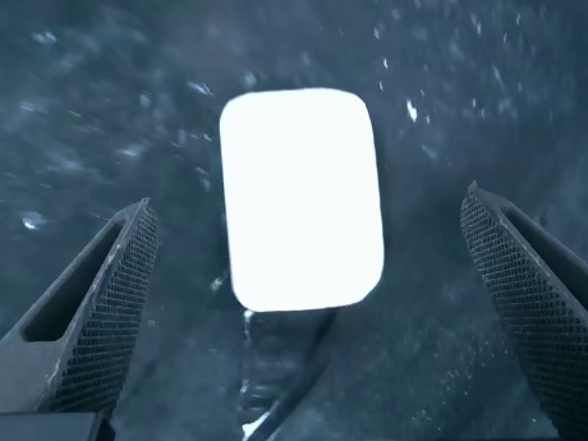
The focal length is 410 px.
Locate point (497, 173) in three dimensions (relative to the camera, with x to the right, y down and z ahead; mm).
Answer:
(96, -22, 199)

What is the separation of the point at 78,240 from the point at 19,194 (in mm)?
30

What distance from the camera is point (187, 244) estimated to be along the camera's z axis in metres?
0.171

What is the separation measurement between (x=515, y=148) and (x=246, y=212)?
13.6 centimetres

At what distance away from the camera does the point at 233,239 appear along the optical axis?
157mm

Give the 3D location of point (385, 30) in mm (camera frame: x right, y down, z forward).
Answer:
(43, -90, 196)

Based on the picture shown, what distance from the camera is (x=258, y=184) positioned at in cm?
16.0

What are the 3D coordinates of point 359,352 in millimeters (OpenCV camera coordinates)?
(28, 57, 180)

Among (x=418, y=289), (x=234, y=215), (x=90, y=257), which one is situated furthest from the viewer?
(x=418, y=289)

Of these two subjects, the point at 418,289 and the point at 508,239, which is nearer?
the point at 508,239

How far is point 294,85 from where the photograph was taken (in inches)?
7.31

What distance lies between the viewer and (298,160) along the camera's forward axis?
16.3 centimetres

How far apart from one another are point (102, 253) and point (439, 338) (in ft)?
0.498

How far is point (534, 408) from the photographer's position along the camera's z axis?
7.57 inches

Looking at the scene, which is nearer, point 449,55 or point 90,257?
point 90,257

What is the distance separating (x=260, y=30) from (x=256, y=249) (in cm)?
10.0

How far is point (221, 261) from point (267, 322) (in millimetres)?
32

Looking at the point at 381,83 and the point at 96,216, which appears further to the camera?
the point at 381,83

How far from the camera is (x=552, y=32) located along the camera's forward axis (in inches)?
8.37

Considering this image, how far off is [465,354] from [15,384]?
0.179 m

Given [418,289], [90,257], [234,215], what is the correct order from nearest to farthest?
1. [90,257]
2. [234,215]
3. [418,289]

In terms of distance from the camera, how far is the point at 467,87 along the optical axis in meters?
0.202

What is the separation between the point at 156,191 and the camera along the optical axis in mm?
171
